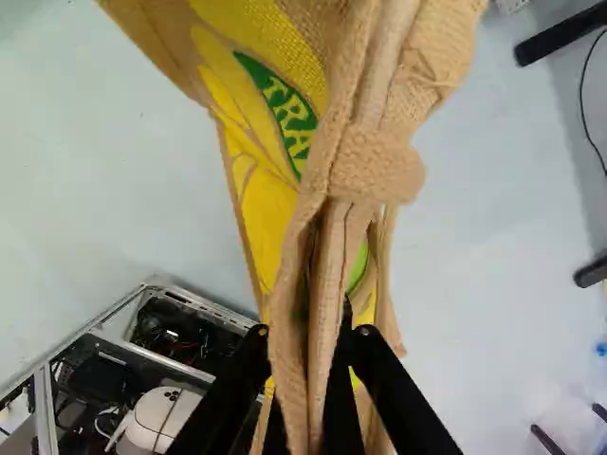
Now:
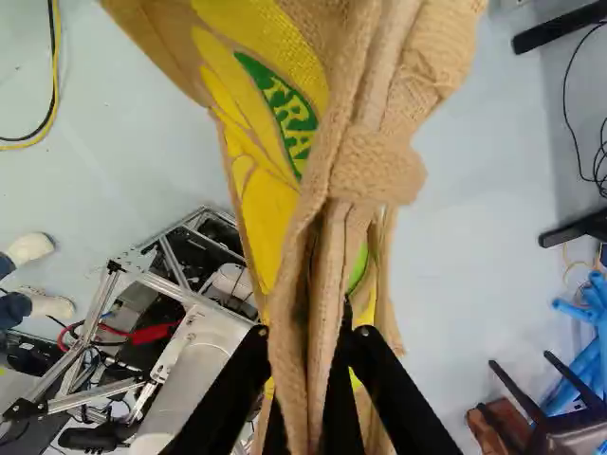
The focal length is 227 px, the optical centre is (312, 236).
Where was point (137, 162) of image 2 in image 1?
[65, 229]
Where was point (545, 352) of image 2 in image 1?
[594, 405]
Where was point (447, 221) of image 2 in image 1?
[462, 267]
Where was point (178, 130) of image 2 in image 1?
[113, 186]
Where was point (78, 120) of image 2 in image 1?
out of view
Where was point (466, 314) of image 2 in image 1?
[499, 376]
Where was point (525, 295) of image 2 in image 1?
[566, 344]
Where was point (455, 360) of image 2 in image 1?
[491, 432]
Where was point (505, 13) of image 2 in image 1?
[501, 20]
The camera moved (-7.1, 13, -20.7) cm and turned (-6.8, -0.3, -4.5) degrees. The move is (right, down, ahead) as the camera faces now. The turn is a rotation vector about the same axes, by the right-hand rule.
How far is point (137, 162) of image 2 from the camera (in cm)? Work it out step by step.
In image 1: (65, 229)
Lens distortion: too large to triangulate
Estimated depth ~ 89.5 cm
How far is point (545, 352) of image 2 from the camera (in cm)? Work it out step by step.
In image 1: (594, 405)
Lens distortion: too large to triangulate
Estimated depth ~ 140.7 cm
